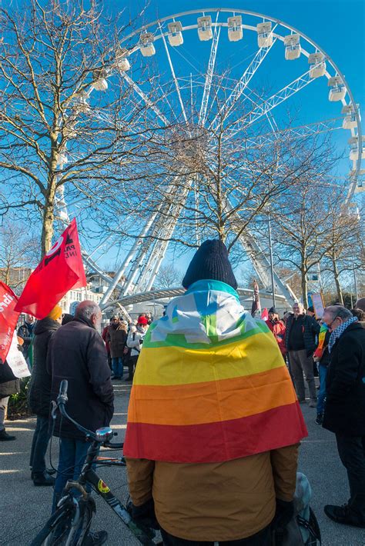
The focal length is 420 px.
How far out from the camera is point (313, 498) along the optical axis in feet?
12.6

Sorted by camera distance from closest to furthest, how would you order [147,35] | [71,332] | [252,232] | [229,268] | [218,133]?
[229,268]
[71,332]
[147,35]
[218,133]
[252,232]

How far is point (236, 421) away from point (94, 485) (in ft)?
4.34

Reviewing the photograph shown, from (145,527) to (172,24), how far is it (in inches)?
835

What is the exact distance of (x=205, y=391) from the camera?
1686 millimetres

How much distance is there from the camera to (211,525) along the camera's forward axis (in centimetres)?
165

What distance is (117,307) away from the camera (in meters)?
29.3

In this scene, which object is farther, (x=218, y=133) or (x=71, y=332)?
(x=218, y=133)

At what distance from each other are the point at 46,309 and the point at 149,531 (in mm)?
2737

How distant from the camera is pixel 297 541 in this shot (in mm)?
1862

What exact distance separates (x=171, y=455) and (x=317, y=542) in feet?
4.47

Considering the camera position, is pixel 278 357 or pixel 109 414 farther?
pixel 109 414

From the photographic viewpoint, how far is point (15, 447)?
5.58m

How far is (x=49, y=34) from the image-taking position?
7.13 m

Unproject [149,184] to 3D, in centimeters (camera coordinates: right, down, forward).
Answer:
(-87, -231, 1088)

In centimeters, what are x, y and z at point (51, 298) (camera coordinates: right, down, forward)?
(-140, 28, 448)

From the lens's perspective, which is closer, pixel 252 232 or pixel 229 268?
pixel 229 268

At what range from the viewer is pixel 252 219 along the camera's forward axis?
44.8 ft

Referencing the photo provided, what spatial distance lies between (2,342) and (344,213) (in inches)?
691

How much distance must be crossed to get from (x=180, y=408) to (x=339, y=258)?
2109cm

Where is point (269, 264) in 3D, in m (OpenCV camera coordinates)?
(4.64, -0.43, 22.44)

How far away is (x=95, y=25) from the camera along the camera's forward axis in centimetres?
736

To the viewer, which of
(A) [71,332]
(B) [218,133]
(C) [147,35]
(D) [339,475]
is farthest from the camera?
(B) [218,133]
